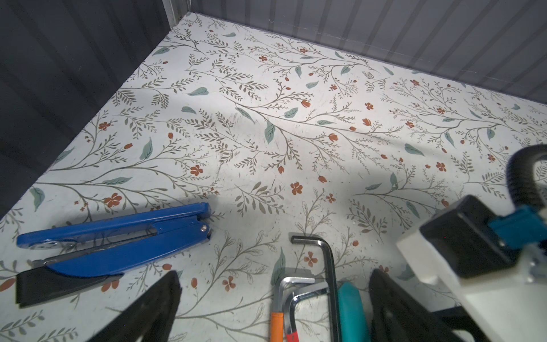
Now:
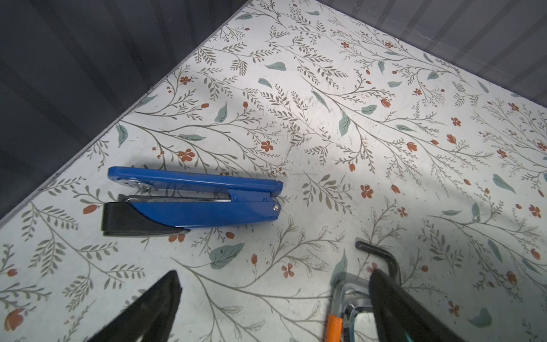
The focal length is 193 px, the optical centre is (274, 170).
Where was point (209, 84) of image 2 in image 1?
[130, 124]
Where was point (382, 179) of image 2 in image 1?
[310, 173]
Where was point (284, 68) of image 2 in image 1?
[206, 92]
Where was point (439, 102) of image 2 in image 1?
[353, 92]
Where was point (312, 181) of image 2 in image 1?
[245, 192]
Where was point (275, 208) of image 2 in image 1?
[203, 228]
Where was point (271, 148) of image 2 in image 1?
[201, 171]
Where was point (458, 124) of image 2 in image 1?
[371, 107]
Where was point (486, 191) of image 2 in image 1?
[400, 160]
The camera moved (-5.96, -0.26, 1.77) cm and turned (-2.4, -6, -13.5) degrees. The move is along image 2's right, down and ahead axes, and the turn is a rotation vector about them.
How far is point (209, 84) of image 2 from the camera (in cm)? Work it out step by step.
Same point in image 1: (130, 124)
Lens distortion: small
Corrected for the turn = (130, 124) rotated by (2.4, 6, 13.5) degrees = (172, 90)
Parallax in x = 172 − 209 = -37 px
Pixels from centre = 172 − 274 = -102 px
Depth = (focal length × move right − pixels from centre × move ahead) / parallax = (193 × (-5.96) − (-102) × 1.77) / (-37) = (-1150.28 − (-180.54)) / (-37) = -969.74 / (-37) = 26.2 cm
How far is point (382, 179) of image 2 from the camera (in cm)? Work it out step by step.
Same point in image 1: (310, 173)
Lens distortion: small
Corrected for the turn = (310, 173) rotated by (2.4, 6, 13.5) degrees = (330, 176)
Parallax in x = 330 − 382 = -52 px
Pixels from centre = 330 − 274 = 56 px
Depth = (focal length × move right − pixels from centre × move ahead) / parallax = (193 × (-5.96) − 56 × 1.77) / (-52) = (-1150.28 − 99.12) / (-52) = -1249.4 / (-52) = 24.0 cm
